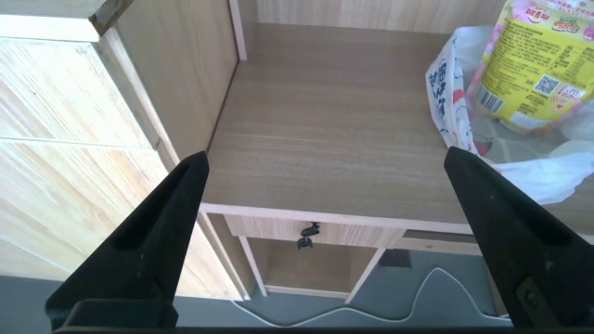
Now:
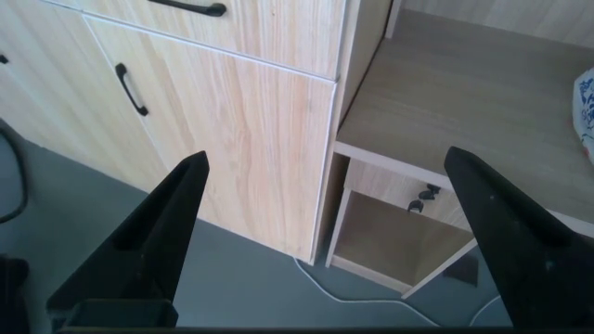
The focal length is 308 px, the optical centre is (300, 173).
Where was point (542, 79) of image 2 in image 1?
[400, 74]
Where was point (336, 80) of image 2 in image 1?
[155, 146]
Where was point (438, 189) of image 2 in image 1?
[318, 224]
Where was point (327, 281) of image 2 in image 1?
[268, 312]
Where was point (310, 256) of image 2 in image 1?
[240, 295]
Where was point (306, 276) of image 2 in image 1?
[246, 312]
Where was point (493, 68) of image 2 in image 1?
[354, 72]
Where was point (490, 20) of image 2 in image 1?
[344, 21]
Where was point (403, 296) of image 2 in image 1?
[346, 301]
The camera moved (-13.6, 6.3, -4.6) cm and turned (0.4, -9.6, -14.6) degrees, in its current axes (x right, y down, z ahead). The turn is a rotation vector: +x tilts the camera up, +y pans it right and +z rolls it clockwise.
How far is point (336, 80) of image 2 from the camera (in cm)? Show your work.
Match in image 1: (155, 146)
Lens distortion: small
Corrected for the turn = (155, 146) rotated by (-0.4, 9.6, 14.6) degrees = (224, 122)
Parallax in x = 224 - 336 = -112 px
Pixels from centre = 224 - 300 = -76 px
Depth = (focal length * move right - pixels from centre * move ahead) / parallax = (308 * (-13.6) - (-76) * (-4.6)) / (-112) = (-4188.8 - 349.6) / (-112) = -4538.4 / (-112) = 40.5 cm
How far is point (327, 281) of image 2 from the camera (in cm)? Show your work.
Match in image 1: (268, 312)
Lens distortion: small
Corrected for the turn = (268, 312) rotated by (-0.4, 9.6, 14.6) degrees = (285, 307)
Parallax in x = 285 - 327 = -42 px
Pixels from centre = 285 - 300 = -15 px
Depth = (focal length * move right - pixels from centre * move ahead) / parallax = (308 * (-13.6) - (-15) * (-4.6)) / (-42) = (-4188.8 - 69) / (-42) = -4257.8 / (-42) = 101.4 cm
